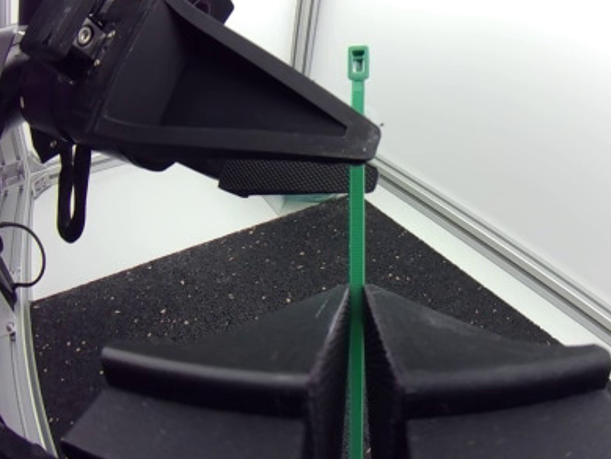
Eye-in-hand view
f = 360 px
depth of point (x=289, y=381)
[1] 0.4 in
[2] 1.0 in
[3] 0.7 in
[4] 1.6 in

[4] 1.6 in

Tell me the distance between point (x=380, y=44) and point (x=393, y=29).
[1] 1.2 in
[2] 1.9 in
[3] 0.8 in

[2] 1.9 in

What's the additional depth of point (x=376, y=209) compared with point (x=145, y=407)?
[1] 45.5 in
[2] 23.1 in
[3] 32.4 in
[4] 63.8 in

[2] 23.1 in

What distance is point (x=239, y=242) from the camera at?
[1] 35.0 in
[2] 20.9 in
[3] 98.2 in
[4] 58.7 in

[2] 20.9 in

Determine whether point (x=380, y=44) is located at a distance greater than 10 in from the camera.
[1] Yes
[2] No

[1] Yes

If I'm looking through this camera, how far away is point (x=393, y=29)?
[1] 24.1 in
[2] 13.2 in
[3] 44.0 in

[1] 24.1 in

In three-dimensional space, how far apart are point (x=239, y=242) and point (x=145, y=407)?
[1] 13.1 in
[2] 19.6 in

[2] 19.6 in

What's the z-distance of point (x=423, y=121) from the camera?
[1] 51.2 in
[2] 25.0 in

[2] 25.0 in

